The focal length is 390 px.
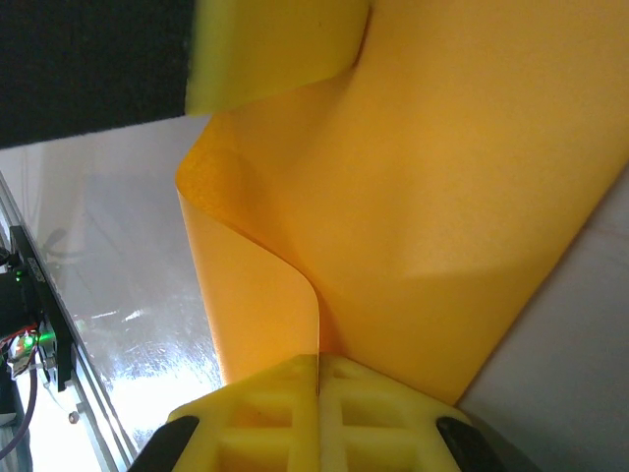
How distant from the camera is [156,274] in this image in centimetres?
17.0

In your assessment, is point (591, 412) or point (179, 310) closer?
point (591, 412)

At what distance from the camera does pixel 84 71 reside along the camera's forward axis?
2.04 inches

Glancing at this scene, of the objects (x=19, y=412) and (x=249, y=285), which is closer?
(x=249, y=285)

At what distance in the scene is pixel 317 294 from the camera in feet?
0.32

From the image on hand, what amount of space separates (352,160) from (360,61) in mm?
20

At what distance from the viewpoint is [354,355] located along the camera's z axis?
0.09 metres

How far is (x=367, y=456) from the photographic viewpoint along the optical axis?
59 millimetres

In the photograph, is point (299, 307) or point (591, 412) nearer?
point (591, 412)

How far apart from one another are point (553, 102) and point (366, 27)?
3.9 cm

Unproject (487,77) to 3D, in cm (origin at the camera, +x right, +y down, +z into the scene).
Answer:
(2.9, -2.6, 6.2)

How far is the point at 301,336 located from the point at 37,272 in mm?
375

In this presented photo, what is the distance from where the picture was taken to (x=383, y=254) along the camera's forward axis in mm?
81

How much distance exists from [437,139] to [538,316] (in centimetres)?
3.4

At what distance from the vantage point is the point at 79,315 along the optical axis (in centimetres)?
28.2

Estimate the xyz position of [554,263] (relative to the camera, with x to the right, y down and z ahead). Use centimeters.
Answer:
(3.7, 0.4, 5.9)

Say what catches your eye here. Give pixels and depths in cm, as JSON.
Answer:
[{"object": "sheet", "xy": [442, 197], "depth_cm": 7.0}]

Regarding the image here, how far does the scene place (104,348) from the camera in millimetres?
244
